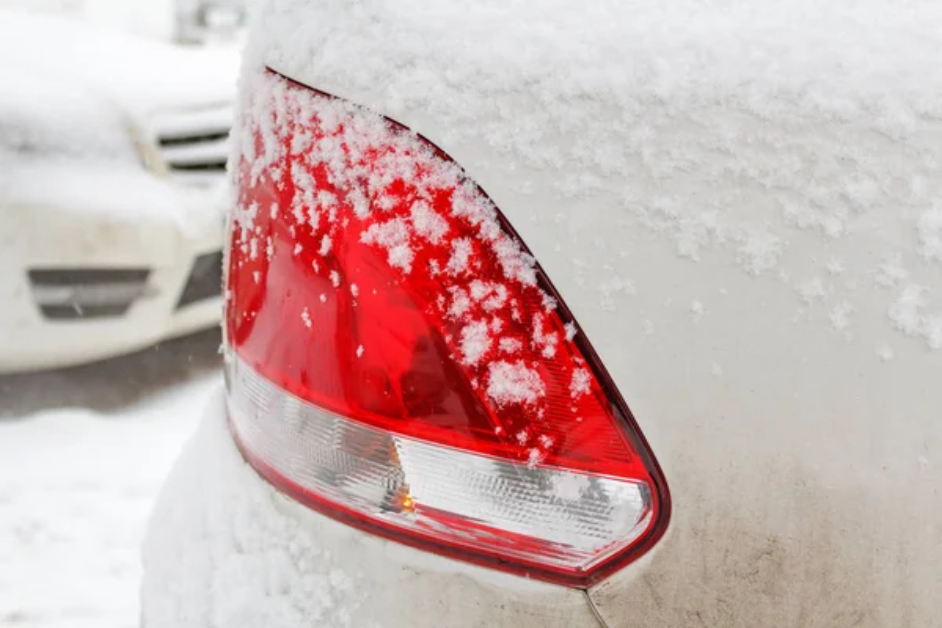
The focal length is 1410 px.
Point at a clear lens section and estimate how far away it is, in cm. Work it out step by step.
Location: (434, 484)
Edges: (233, 424), (631, 540)
Apparent size = sqrt((631 - 233)^2 + (540 - 424)^2) = 415 px
Actual size: about 26.2 cm
Depth = focal length * actual size / apparent size = 1410 * 26.2 / 415 = 89.0 cm
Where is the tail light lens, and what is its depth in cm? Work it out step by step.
Location: (419, 355)
Edges: (240, 129), (594, 576)
Apparent size = sqrt((594 - 240)^2 + (576 - 129)^2) = 570 px
Actual size: about 35.7 cm
Depth = focal length * actual size / apparent size = 1410 * 35.7 / 570 = 88.3 cm
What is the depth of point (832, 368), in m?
0.82
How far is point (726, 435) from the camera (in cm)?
83.1
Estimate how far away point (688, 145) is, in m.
0.84
